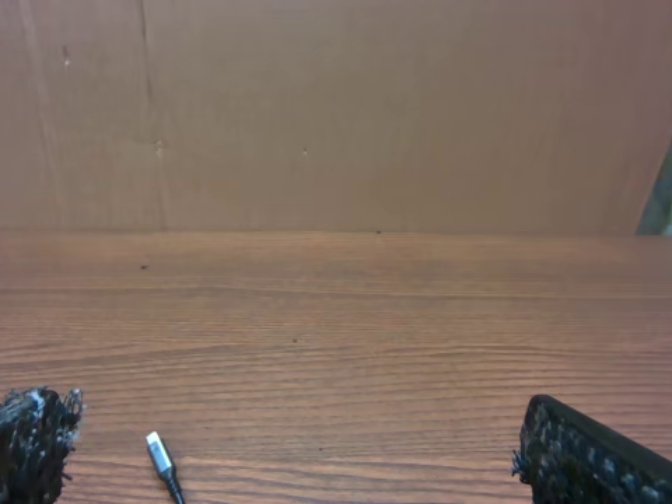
Query: Can you tell me whether the spot at (654,377) or the spot at (132,51) is closer to the camera?
Result: spot at (654,377)
Query: Could you estimate how far the spot at (6,52) is from the camera? Answer in mm.
Result: 516
Query: Depth ordering question: the spot at (657,185) in front of the spot at (32,77) relative to the camera?
Result: No.
Query: Depth of the spot at (139,241) from the viewer? Answer in mm.
Result: 587
